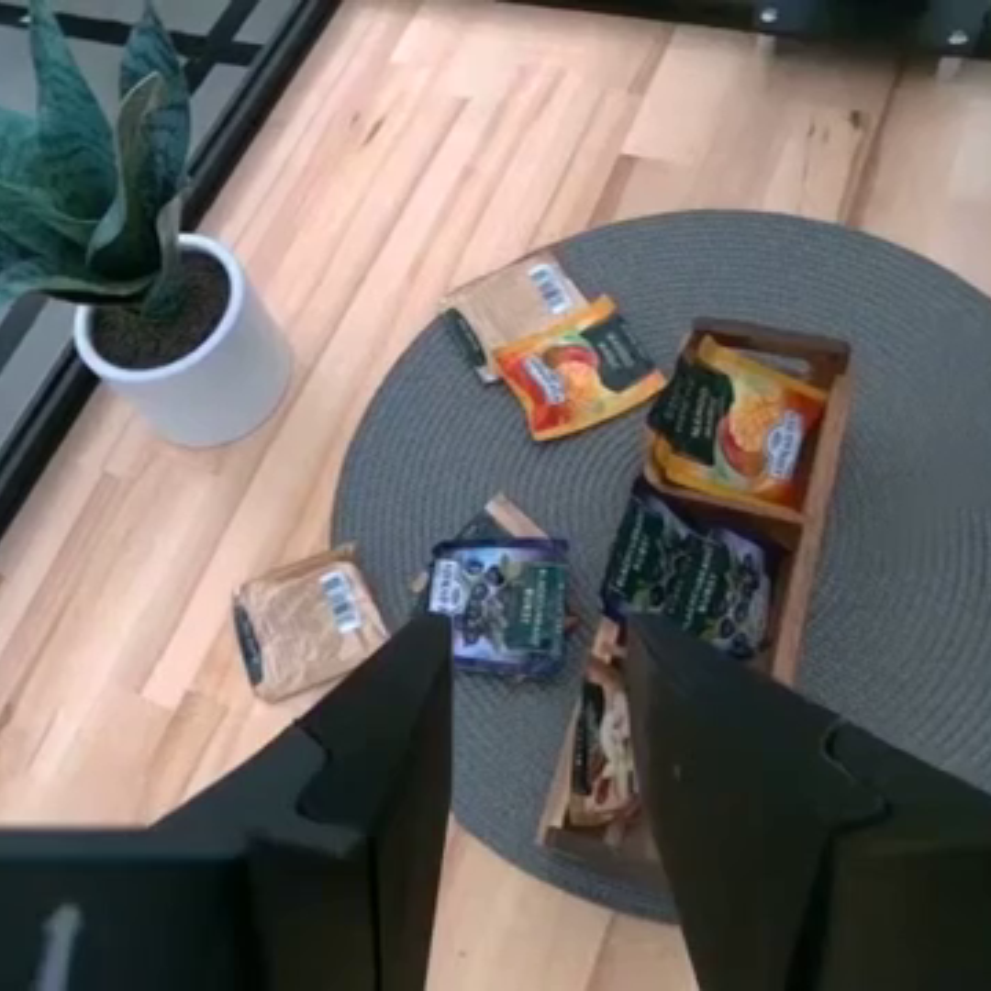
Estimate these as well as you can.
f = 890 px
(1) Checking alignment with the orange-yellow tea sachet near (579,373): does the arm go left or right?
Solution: Right.
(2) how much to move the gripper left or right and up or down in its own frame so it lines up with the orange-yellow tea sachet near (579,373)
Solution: Right: 5.1 cm, down: 4.1 cm.
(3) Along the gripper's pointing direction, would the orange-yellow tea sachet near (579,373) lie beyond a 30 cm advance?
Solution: Yes.
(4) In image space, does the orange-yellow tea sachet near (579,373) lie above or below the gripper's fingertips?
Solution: Above.
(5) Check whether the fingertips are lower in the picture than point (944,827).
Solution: No.
